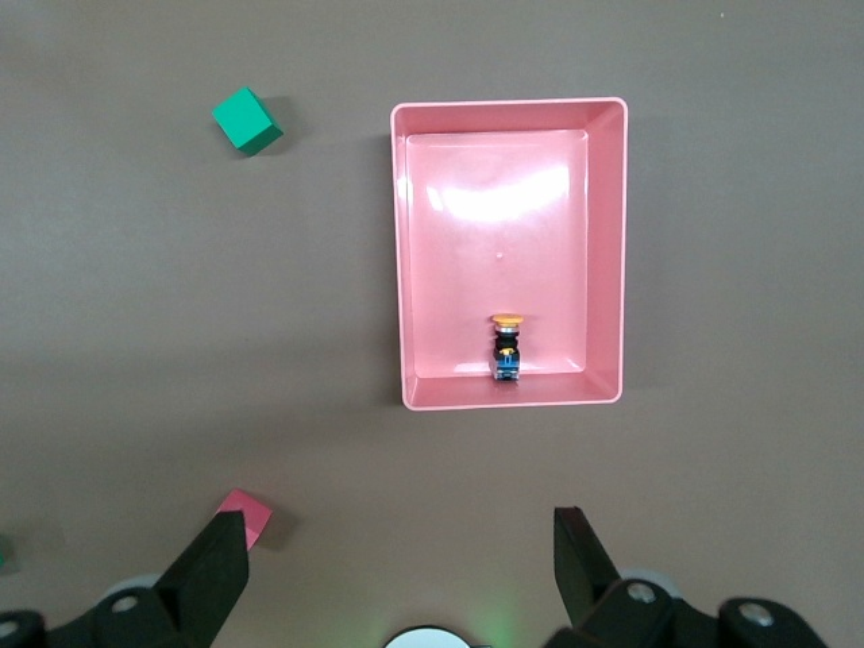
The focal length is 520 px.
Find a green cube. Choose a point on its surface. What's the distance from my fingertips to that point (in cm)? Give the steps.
Where the fingertips would meet: at (400, 516), depth ≈ 16.4 cm
Green cube: at (245, 118), depth ≈ 56.9 cm
Forward = object depth - fingertip depth = 56.9 - 16.4 = 40.5 cm
Right of the fingertips ≈ -19.8 cm
Down from the fingertips ≈ -28.8 cm
Total distance = √(forward² + right² + down²) = √(40.5² + (-19.8)² + (-28.8)²) = 53.5 cm
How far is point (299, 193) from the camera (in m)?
0.629
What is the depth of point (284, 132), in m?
0.617
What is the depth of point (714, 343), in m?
0.663
